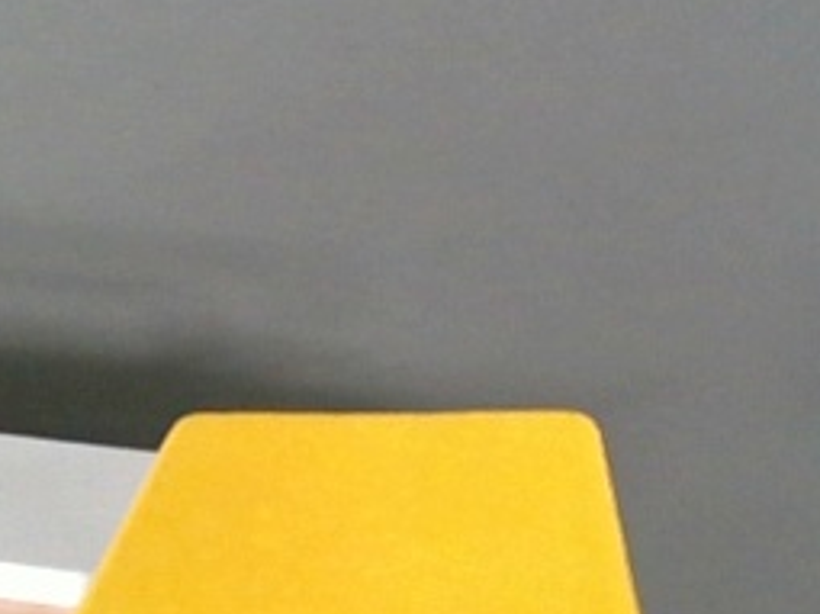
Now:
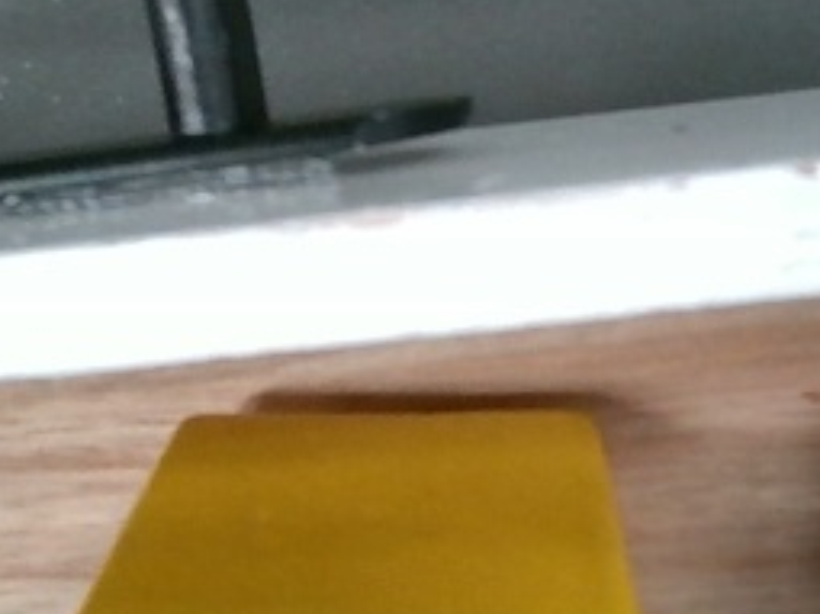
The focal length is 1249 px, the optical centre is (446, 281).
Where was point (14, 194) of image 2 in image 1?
out of view
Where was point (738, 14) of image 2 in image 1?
[212, 330]
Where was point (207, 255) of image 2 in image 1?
out of view
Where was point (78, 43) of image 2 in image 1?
out of view
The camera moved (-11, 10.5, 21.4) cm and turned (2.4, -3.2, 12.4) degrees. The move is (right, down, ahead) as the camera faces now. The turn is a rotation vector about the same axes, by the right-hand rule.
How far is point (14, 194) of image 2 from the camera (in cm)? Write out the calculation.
Same point in image 1: out of view, so can't triangulate
Depth by eye ≈ 10.4 cm
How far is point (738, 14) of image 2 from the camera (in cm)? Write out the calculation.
Same point in image 1: (212, 330)
Lens distortion: small
With the camera's turn undone = (212, 330) rotated by (-2.4, 3.2, -12.4) degrees = (304, 423)
Disparity in x = 304 − 738 = -434 px
Pixels from centre = 304 − 446 = -142 px
Depth = (focal length × move right − pixels from centre × move ahead) / disparity = (1249 × (-11) − (-142) × 21.4) / (-434) = (-13739 − (-3038.8)) / (-434) = -10700.2 / (-434) = 24.7 cm
